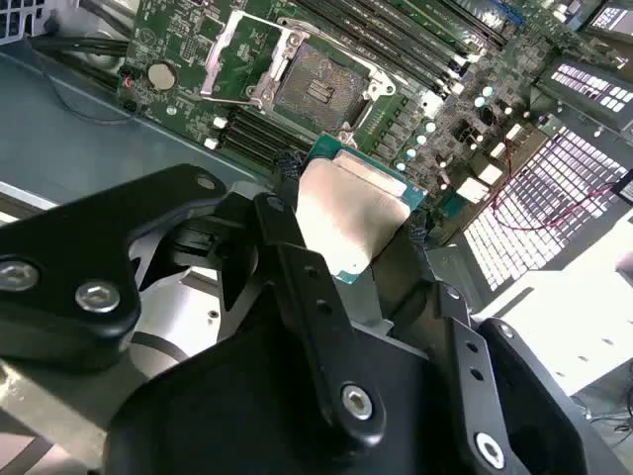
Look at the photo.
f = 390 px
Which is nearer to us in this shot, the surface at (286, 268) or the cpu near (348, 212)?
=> surface at (286, 268)
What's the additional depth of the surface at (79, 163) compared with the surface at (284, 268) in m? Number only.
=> 0.164
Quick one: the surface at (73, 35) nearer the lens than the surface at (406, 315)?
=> No
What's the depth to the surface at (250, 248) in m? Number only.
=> 0.104
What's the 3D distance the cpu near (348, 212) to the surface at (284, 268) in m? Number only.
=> 0.064
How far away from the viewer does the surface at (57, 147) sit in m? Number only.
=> 0.249
